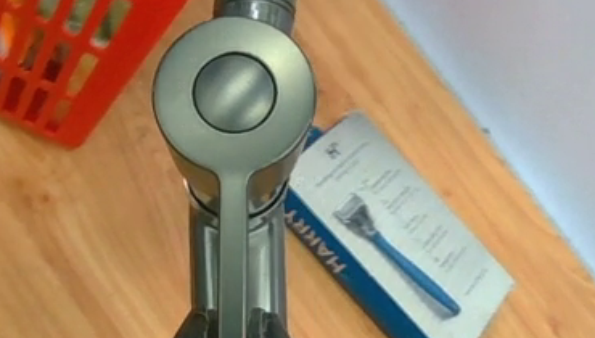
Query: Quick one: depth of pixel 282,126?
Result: 12 cm
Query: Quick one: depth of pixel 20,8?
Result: 34 cm
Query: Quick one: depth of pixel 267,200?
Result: 14 cm
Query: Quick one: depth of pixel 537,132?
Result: 69 cm
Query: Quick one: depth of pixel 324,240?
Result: 50 cm
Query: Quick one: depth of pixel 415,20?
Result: 73 cm
